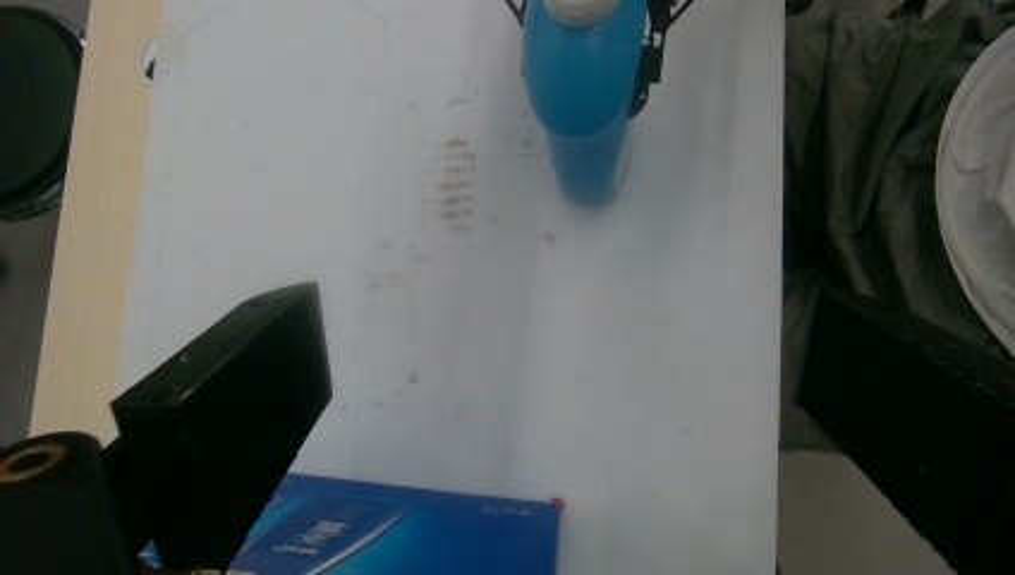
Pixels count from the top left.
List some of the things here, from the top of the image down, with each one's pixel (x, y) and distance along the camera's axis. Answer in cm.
1. black round object: [39, 53], 75.4 cm
2. dark gray cloth: [867, 97], 45.5 cm
3. blue box: [312, 525], 28.9 cm

